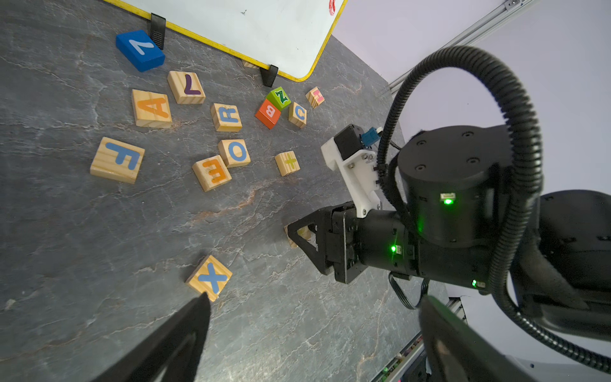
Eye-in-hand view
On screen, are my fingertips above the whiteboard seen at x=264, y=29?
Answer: No
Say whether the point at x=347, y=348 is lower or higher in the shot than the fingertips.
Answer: Lower
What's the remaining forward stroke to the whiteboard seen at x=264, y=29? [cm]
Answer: 30.2 centimeters
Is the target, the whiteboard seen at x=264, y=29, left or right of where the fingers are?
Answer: Left
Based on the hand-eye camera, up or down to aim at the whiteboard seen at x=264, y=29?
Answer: Up
